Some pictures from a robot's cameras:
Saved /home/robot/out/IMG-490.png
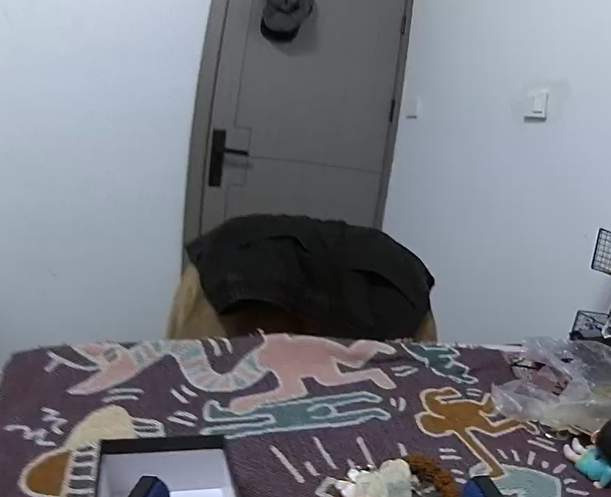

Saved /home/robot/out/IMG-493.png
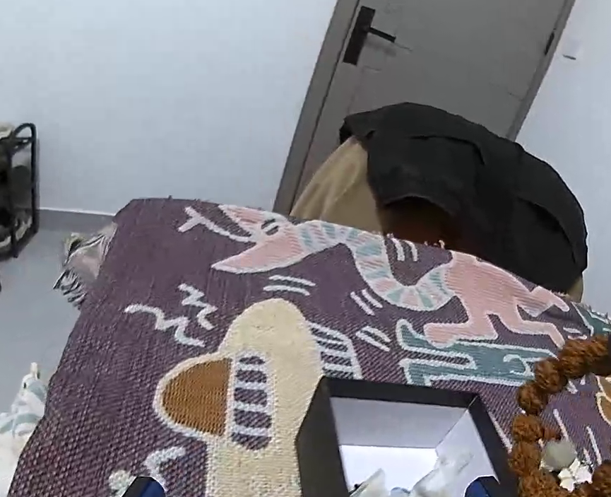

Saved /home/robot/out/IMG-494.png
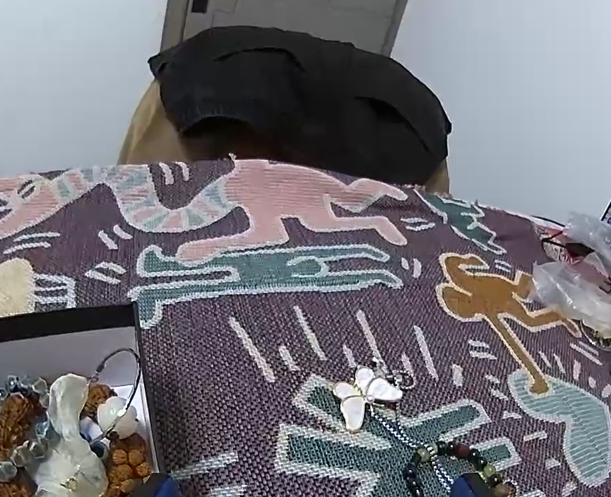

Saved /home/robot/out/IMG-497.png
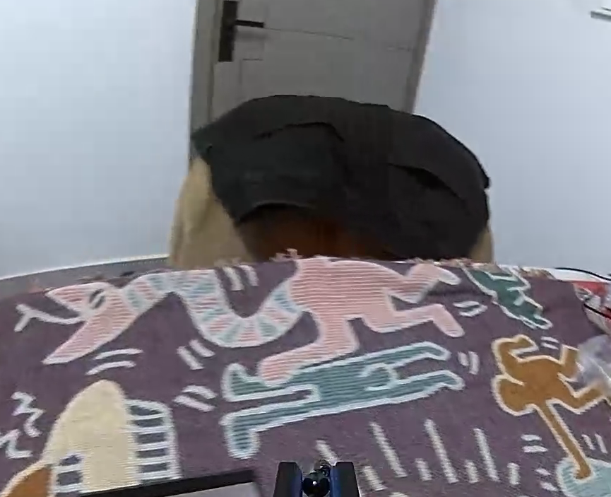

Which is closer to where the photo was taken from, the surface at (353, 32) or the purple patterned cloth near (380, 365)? The purple patterned cloth near (380, 365)
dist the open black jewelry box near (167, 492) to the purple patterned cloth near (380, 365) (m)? 0.24 m
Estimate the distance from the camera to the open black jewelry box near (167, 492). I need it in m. 0.20 m
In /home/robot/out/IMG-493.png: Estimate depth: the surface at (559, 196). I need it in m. 0.71 m
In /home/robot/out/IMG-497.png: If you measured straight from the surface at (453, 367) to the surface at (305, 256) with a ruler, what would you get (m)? 0.33 m
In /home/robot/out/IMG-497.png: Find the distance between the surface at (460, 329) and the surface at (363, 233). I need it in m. 0.26 m
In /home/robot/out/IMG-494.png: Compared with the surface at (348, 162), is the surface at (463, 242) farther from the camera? No
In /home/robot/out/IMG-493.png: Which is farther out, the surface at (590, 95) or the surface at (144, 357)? The surface at (590, 95)
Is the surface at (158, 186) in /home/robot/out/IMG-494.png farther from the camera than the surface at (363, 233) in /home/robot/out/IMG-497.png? No
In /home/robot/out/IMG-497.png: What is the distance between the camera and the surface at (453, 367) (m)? 0.40 m
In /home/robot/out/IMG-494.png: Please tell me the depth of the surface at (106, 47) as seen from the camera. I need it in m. 1.34 m
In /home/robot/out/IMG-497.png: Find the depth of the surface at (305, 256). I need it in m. 0.68 m
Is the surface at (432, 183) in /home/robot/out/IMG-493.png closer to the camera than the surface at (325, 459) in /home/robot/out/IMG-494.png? No
